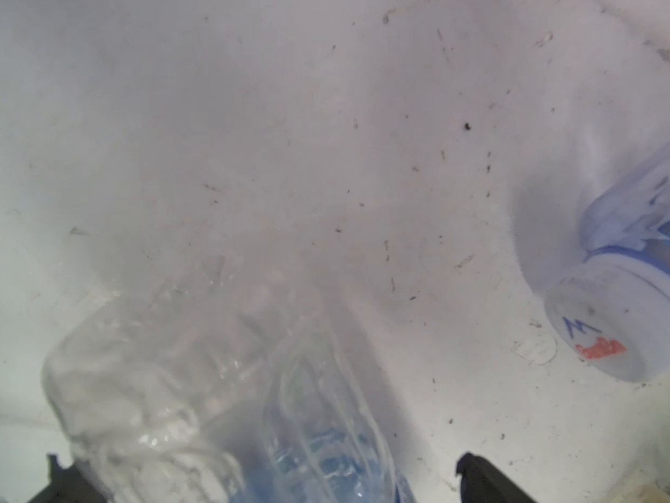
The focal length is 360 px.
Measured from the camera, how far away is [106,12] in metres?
0.091

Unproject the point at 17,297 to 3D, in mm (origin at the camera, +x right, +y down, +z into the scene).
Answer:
(-94, 13, 95)

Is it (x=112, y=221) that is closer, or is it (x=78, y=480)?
(x=78, y=480)

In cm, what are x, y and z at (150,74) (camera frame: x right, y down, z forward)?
(-5.1, -4.5, 9.6)

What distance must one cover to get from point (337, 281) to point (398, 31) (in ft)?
0.235

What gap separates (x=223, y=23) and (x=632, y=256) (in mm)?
127

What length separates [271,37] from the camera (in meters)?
0.103

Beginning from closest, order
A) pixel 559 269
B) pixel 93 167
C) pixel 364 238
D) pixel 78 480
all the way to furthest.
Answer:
pixel 78 480 → pixel 93 167 → pixel 364 238 → pixel 559 269

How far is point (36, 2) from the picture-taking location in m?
0.086

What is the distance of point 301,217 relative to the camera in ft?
0.372

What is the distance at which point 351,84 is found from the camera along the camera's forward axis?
11.1cm

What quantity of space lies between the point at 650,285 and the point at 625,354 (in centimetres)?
1.9

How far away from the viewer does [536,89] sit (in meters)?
0.127

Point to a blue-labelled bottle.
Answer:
(254, 459)

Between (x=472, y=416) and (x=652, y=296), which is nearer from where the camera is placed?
(x=652, y=296)

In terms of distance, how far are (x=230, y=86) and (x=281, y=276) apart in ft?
0.178

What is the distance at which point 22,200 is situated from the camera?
0.092 m

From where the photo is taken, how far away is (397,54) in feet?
0.371
